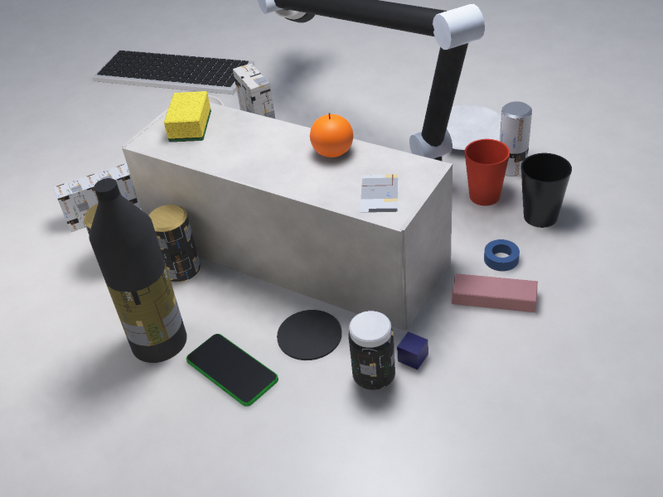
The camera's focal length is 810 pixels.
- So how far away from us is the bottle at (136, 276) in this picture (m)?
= 1.12
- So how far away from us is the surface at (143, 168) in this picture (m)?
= 1.33
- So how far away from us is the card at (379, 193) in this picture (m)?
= 1.18
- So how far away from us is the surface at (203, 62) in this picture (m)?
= 1.89
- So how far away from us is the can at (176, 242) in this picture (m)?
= 1.31
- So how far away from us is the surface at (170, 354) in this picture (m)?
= 1.24
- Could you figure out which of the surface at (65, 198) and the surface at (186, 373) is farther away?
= surface at (65, 198)
